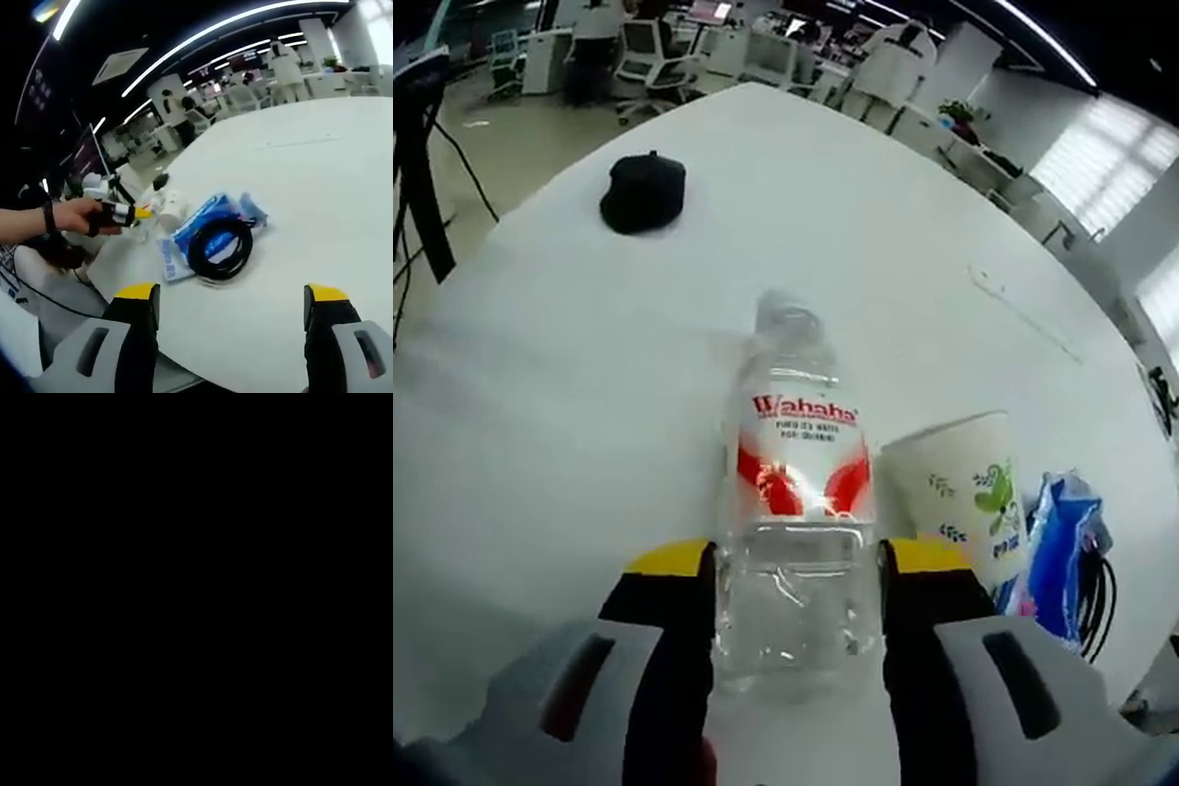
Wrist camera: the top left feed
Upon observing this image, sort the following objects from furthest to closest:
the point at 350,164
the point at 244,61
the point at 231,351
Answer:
the point at 244,61 → the point at 350,164 → the point at 231,351

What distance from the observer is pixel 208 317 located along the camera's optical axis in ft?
0.65

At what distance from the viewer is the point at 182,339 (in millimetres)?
185

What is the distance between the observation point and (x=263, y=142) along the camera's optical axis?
537mm

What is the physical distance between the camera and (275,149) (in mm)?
462

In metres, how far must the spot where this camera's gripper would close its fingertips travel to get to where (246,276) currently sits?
0.12

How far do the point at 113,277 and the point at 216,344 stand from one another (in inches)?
13.23

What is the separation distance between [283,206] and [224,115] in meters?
3.13

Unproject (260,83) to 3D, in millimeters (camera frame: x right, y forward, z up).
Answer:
(999, 2359, 1975)

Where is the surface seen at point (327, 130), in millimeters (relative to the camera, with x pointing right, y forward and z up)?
(403, 403, 220)

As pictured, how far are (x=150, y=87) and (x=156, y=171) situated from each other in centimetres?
290.1

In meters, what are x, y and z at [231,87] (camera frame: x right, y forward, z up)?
(0.496, 2.429, 1.811)

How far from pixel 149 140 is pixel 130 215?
4797mm

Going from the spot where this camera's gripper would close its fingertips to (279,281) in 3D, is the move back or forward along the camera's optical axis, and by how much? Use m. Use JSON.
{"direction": "forward", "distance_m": 0.067}

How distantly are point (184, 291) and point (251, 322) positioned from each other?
126 mm

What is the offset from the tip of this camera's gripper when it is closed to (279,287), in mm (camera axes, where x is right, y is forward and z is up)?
(70, 61, -56)

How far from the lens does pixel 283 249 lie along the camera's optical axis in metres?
0.22

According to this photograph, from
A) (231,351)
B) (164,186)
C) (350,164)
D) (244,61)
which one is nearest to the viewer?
(231,351)

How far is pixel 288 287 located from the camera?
0.571 feet

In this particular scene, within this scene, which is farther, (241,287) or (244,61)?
(244,61)

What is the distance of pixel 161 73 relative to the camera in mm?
4112

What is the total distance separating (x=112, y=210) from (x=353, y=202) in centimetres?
49.1

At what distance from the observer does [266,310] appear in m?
0.17

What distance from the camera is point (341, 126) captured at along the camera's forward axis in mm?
380

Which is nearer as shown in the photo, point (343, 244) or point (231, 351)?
point (231, 351)

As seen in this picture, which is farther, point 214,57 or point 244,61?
point 214,57

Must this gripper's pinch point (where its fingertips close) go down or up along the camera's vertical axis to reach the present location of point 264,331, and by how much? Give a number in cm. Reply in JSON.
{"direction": "down", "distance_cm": 10.0}
